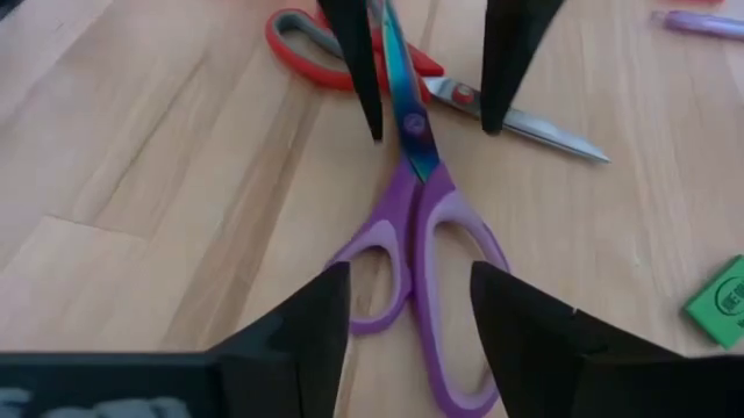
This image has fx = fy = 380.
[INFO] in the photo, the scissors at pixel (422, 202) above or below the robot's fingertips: above
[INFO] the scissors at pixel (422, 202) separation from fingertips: 5.5 centimeters
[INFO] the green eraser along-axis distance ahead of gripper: 3.3 centimeters
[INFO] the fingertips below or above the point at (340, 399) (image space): above
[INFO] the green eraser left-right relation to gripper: right
